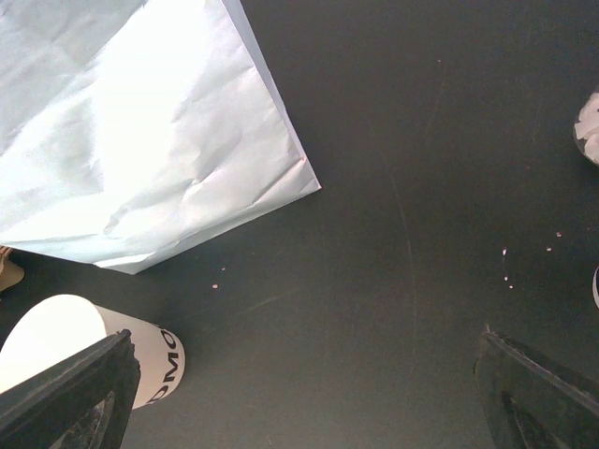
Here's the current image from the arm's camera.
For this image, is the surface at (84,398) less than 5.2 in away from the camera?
yes
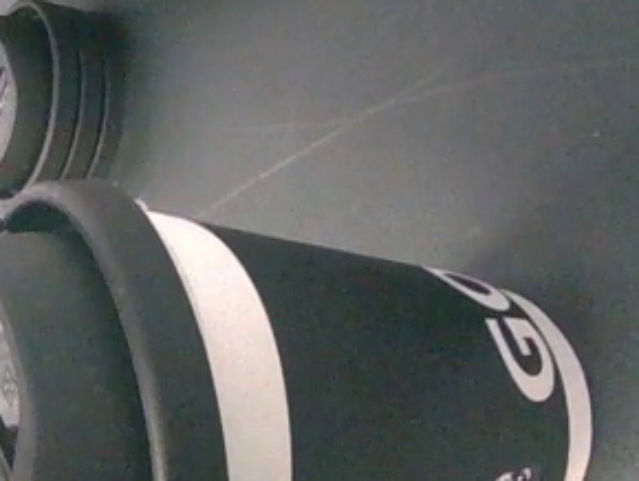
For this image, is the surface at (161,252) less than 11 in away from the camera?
yes
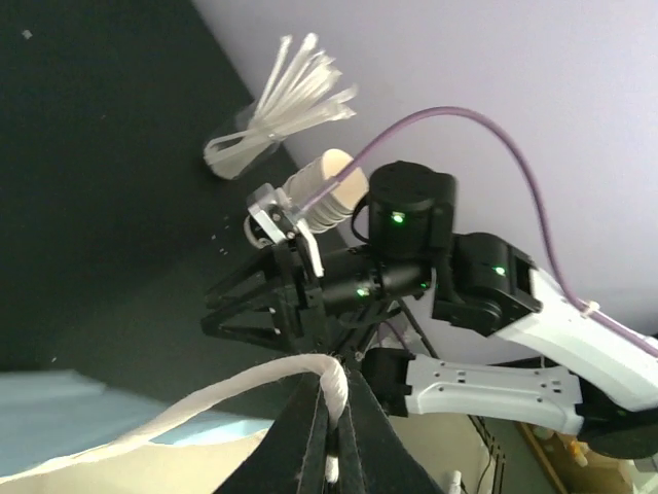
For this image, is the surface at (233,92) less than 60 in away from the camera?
yes
